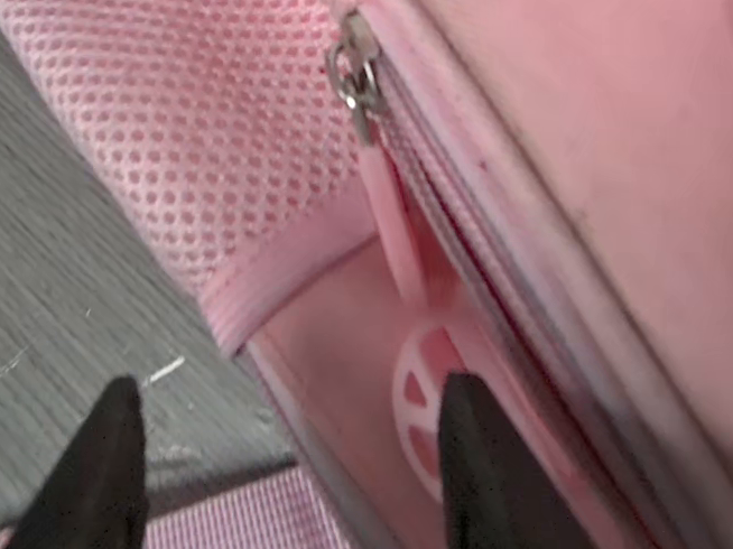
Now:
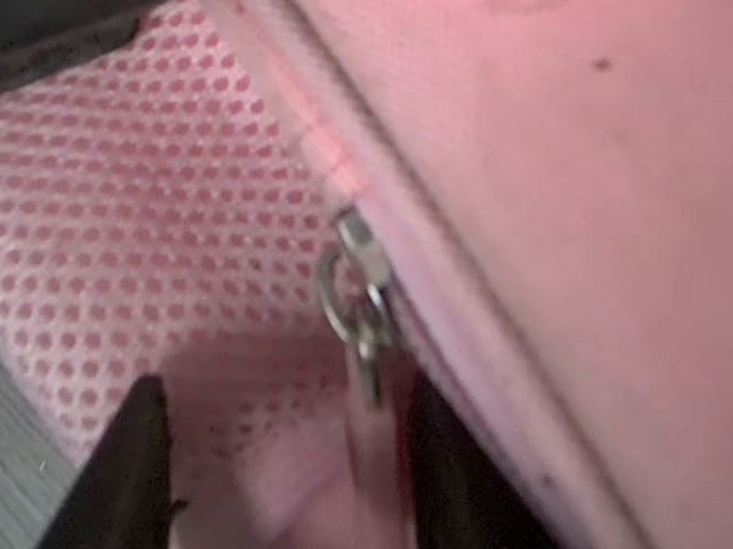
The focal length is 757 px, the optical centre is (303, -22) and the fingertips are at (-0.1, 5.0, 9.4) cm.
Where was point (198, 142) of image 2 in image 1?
[235, 12]
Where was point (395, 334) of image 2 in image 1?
[379, 96]
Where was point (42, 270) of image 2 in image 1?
[117, 88]
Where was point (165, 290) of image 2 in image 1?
[212, 109]
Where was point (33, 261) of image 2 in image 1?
[109, 82]
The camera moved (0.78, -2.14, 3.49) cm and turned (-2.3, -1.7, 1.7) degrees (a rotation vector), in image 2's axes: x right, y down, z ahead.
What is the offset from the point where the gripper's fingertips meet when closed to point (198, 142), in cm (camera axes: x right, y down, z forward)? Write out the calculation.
Same point in image 1: (235, 12)
Lens distortion: small
Without the rotation = (235, 12) rotated by (2.3, 1.7, -1.7) degrees = (258, -17)
Shift in y = -17 - 142 = -159 px
Pixels from centre = -17 - (-22) = 5 px
Depth = (focal length × move down - pixels from centre × move ahead) / shift = (757 × (-2.14) - 5 × 3.49) / (-159) = (-1619.98 - 17.45) / (-159) = -1637.43 / (-159) = 10.3 cm
Right of the camera = (x - centre x) × depth / focal length = (198 - 303) × 10.3 / 757 = -1.4 cm
Down from the camera = (y - centre y) × depth / focal length = (142 - (-22)) × 10.3 / 757 = 2.2 cm
From the fingertips = (right, down, depth) - fingertips = (-1.4, 2.2, 10.3) - (-0.1, 5.0, 9.4) = (-1.3, -2.8, 0.9) cm
Between the fingers? no
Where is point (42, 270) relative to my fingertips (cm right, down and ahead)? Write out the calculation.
Same point in image 1: (117, 88)
Lens distortion: small
Without the rotation = (117, 88) rotated by (2.3, 1.7, -1.7) degrees = (144, 62)
Shift in y = 62 - 270 = -208 px
Pixels from centre = 62 - (-22) = 84 px
Depth = (focal length × move down - pixels from centre × move ahead) / shift = (757 × (-2.14) - 84 × 3.49) / (-208) = (-1619.98 - 293.16) / (-208) = -1913.14 / (-208) = 9.2 cm
Right of the camera ≈ -3.2 cm
Down from the camera ≈ 3.3 cm
From the fingertips = (right, down, depth) - fingertips = (-3.2, 3.3, 9.2) - (-0.1, 5.0, 9.4) = (-3.1, -1.7, -0.2) cm
Between the fingers? maybe
